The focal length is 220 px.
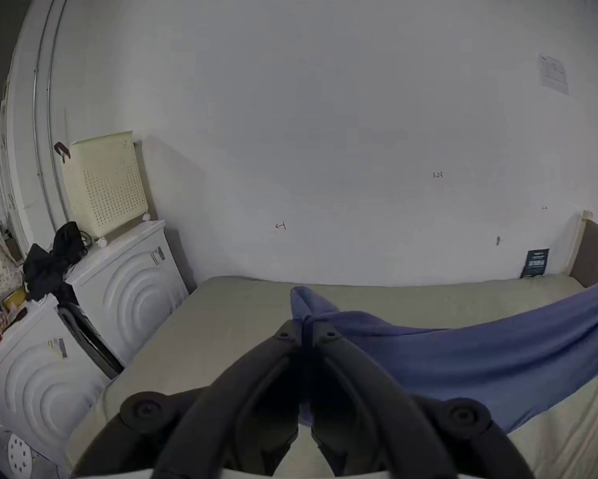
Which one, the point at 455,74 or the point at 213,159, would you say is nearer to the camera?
the point at 455,74

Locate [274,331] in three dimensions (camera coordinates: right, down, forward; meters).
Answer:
(-0.086, 0.320, 0.737)

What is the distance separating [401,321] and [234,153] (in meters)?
0.906

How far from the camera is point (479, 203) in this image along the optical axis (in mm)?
675

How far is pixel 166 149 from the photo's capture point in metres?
0.924

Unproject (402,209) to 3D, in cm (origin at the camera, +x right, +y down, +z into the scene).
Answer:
(39.0, -11.2, 77.6)

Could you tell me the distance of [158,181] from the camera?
1.021 metres

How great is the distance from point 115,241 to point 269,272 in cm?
75.5

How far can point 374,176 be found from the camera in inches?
29.74

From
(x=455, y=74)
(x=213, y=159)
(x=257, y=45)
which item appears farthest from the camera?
(x=213, y=159)

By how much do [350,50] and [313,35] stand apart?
15.1 centimetres

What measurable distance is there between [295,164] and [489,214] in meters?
0.810

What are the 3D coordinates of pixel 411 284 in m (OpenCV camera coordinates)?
(0.494, 0.203, 0.895)

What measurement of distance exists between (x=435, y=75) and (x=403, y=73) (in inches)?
4.57

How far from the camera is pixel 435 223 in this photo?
76.0 cm

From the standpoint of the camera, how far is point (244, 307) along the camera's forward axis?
0.873 meters

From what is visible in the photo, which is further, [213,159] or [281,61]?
[213,159]

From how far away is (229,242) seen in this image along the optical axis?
1.056m

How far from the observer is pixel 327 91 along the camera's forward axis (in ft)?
2.178

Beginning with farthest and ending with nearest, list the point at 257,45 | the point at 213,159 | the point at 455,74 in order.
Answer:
the point at 213,159
the point at 257,45
the point at 455,74

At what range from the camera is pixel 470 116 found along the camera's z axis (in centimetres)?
55.5

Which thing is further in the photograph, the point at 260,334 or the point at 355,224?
the point at 355,224

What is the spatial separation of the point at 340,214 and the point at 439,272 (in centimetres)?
50.7
